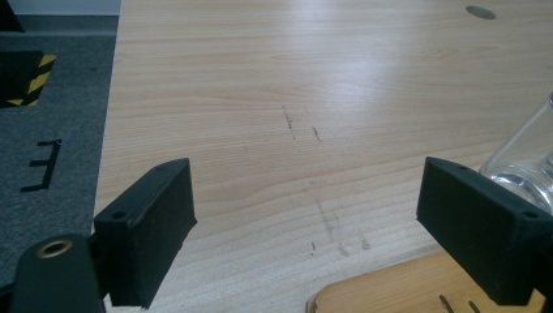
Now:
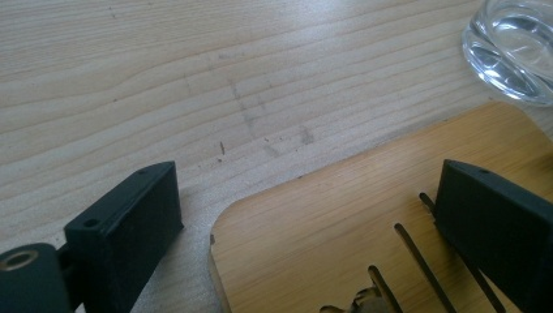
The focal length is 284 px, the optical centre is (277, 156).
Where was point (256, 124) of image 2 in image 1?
[333, 232]
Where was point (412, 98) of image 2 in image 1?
hidden
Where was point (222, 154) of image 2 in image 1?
[313, 250]
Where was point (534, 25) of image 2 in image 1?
[520, 180]
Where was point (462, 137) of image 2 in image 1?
hidden
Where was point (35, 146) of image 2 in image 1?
[206, 231]
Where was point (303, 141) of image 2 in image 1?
[363, 247]
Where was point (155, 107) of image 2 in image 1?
[272, 213]
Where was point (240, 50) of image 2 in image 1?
[322, 178]
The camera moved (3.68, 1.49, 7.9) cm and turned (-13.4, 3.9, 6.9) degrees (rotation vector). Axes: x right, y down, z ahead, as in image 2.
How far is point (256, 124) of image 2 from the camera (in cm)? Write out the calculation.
In image 1: (333, 232)
Lens distortion: small
Without the rotation = (333, 232) rotated by (13.4, -3.9, -6.9) degrees = (316, 158)
Shift in x = 316 - 256 = 60 px
Pixels from centre = 316 - 277 = 39 px
Depth = (focal length · move right - pixels from centre · move ahead) / shift = (284 · 3.68 - 39 · 7.9) / 60 = (1045.12 - 308.1) / 60 = 737.02 / 60 = 12.3 cm
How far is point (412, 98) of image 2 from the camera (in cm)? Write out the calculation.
In image 1: hidden, so can't triangulate
Depth by eye ≈ 13.6 cm
